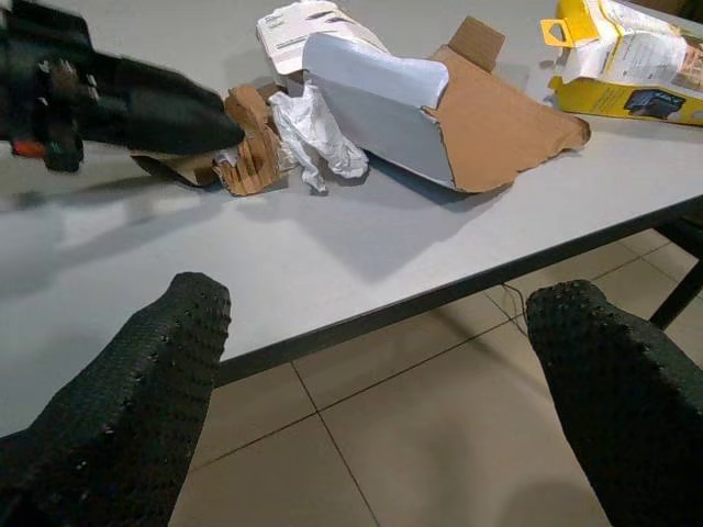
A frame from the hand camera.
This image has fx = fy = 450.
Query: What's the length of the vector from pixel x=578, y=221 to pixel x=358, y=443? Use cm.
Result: 70.8 centimeters
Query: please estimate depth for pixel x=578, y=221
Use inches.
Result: 9.9 inches
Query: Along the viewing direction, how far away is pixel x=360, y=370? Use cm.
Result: 94.8 centimeters
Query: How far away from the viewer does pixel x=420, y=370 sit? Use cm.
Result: 95.4 centimeters
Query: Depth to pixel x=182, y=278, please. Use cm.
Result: 8.9 centimeters
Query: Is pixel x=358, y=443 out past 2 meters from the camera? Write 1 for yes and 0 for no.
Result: 0
